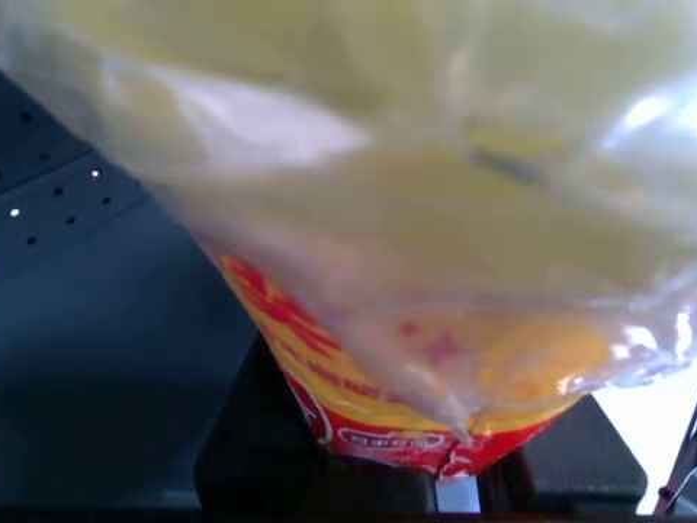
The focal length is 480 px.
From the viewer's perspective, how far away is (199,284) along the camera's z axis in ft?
1.06

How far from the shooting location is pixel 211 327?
0.31 m

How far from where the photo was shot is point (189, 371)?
28.8 centimetres

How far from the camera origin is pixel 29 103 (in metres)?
0.24
